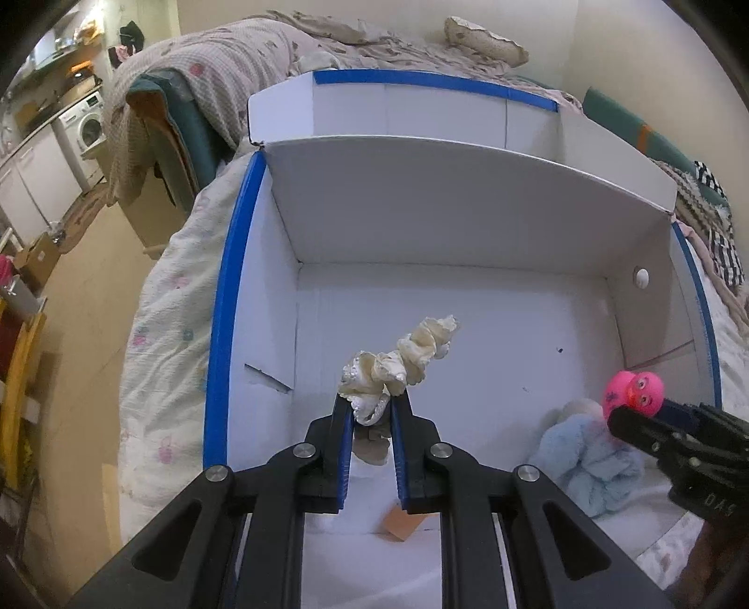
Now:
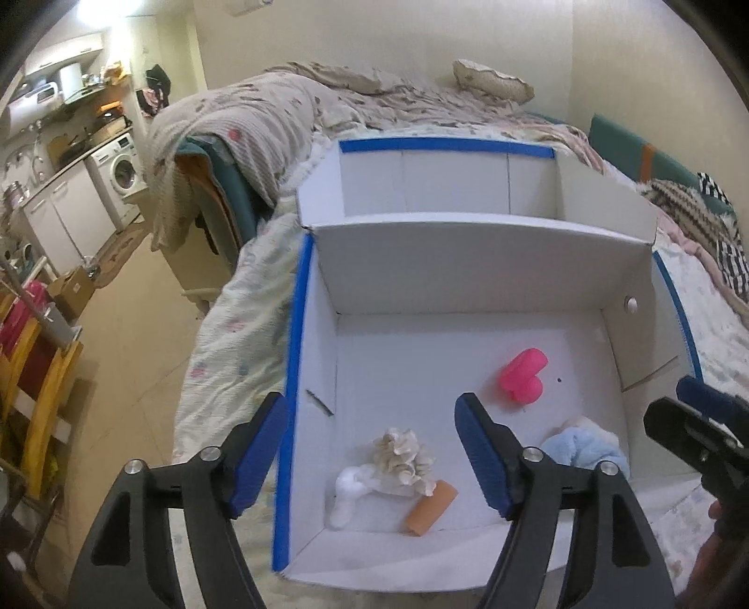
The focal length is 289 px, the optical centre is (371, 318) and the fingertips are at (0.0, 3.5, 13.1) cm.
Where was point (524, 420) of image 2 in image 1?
[519, 397]
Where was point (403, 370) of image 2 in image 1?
[378, 333]
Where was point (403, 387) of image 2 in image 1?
[377, 354]
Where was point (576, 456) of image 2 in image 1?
[585, 451]
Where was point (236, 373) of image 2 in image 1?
[179, 338]
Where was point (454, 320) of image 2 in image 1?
[440, 272]
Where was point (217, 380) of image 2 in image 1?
[159, 347]
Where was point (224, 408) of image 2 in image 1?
[167, 382]
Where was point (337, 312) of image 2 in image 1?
[299, 259]
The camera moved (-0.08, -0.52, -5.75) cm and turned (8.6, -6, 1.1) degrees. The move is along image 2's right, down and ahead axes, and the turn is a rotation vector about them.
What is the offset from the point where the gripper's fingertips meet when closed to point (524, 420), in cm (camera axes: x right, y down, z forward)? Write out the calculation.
Same point in image 1: (519, 397)
Lens distortion: noticeable, but triangulation still works here
Without the rotation = (519, 397) rotated by (-8.6, 6, -1.1) degrees = (572, 449)
Disparity in x = 572 - 524 = 48 px
Pixels from centre = 572 - 371 = 201 px
Depth = (focal length * move right - pixels from centre * move ahead) / disparity = (289 * (-0.08) - 201 * (-5.75)) / 48 = (-23.12 - (-1155.75)) / 48 = 1132.63 / 48 = 23.6 cm
Right of the camera ~ 14.6 cm
Down from the camera ~ 9.7 cm
Offset = (right, down, depth) - fingertips = (14.6, 9.7, 23.6) - (0.0, 3.5, 13.1) = (14.6, 6.2, 10.5) cm
Would the fingertips close on that exact spot? no
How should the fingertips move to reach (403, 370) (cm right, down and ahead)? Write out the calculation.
Same point in image 1: (378, 333)
Lens distortion: small
Without the rotation = (378, 333) rotated by (-8.6, 6, -1.1) degrees = (410, 377)
Disparity in x = 410 - 403 = 7 px, too small to triangulate
Estimated depth ~ 27.2 cm
Right of the camera = (x - centre x) * depth / focal length = (403 - 371) * 27.2 / 289 = 3.0 cm
Down from the camera = (y - centre y) * depth / focal length = (370 - 318) * 27.2 / 289 = 4.9 cm
Offset = (right, down, depth) - fingertips = (3.0, 4.9, 27.2) - (0.0, 3.5, 13.1) = (3.0, 1.4, 14.1) cm
Would the fingertips close on that exact spot? no
